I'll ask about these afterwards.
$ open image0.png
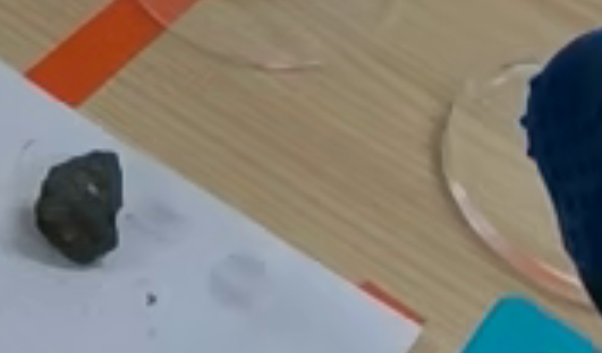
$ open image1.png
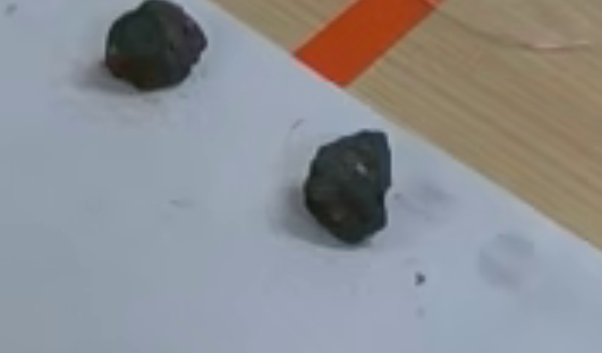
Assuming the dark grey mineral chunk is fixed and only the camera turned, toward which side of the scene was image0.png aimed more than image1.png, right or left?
right

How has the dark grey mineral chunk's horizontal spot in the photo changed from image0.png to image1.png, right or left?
right

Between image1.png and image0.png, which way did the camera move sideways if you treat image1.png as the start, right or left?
right

